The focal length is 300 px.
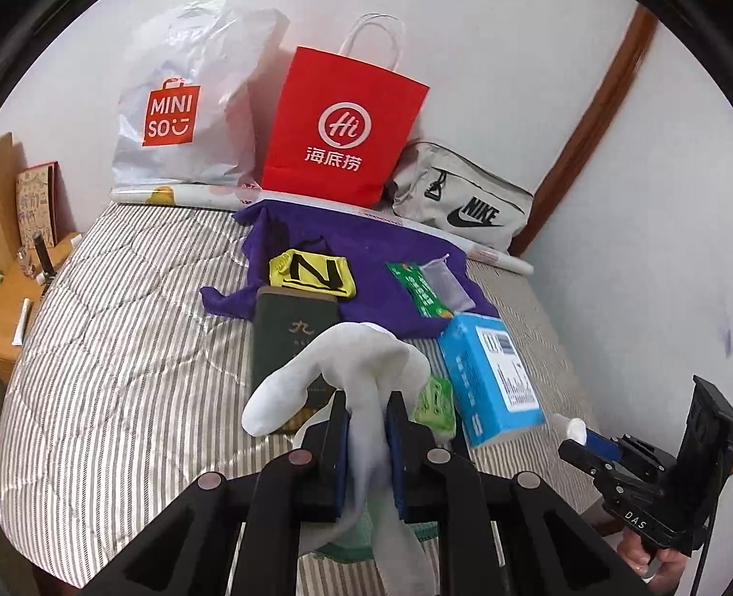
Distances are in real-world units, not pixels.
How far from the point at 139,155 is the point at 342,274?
0.38m

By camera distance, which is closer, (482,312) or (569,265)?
(482,312)

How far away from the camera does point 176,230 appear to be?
0.35 meters

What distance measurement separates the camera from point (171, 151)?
32.2 centimetres

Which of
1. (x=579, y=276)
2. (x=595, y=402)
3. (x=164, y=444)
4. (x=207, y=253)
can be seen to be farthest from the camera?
(x=579, y=276)

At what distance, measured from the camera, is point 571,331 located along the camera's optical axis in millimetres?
639

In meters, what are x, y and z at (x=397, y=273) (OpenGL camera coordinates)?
(0.046, 0.036, -0.436)

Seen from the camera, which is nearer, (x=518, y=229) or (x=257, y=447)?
(x=257, y=447)

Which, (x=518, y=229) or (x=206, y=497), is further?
(x=518, y=229)

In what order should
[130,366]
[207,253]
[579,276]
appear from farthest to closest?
[579,276]
[207,253]
[130,366]

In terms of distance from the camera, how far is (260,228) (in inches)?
14.22

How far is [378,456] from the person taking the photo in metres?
0.09

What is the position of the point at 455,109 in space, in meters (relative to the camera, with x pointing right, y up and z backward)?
(0.195, 0.423, -0.537)

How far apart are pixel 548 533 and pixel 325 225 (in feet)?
1.50

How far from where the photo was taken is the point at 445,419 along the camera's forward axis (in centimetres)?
27.1

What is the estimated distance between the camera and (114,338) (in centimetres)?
22.1

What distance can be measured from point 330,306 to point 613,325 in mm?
678

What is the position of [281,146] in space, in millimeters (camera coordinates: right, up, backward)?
(-143, 259, -437)

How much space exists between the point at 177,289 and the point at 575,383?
0.69 meters

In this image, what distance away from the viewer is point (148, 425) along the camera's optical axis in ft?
0.61

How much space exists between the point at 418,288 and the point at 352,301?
0.12 m

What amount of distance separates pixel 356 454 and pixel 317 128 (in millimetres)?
478

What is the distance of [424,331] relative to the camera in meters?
0.36
